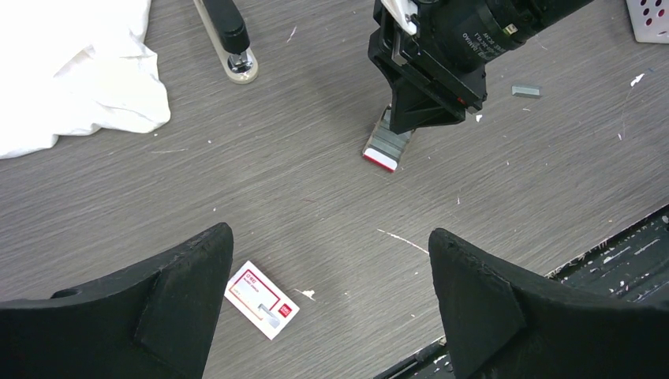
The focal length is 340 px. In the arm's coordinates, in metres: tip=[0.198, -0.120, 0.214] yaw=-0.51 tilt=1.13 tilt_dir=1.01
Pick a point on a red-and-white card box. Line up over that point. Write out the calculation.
Red-and-white card box: pixel (254, 295)
Spot straight below the gripper: (309, 259)
Offset right in the picture ≈ -0.052 m
Offset up in the picture ≈ -0.035 m
Picture right, in the arm's axes = (cos(yaw), sin(yaw)) = (cos(-0.51), sin(-0.51)) = (0.873, -0.488)
Picture up, in the arm's axes = (-sin(yaw), cos(yaw)) = (0.488, 0.873)
Move = offset right * picture right + offset up * picture up = -0.052 * (0.873, -0.488) + (-0.035) * (0.488, 0.873) = (-0.062, -0.005) m
Goal = tip + move = (0.198, -0.120) + (-0.062, -0.005) = (0.136, -0.125) m
Distance to move = sqrt((-0.062)^2 + (-0.005)^2) = 0.062 m
Lined up before moving (within 0.02 m)? 0.062 >= 0.02, so no
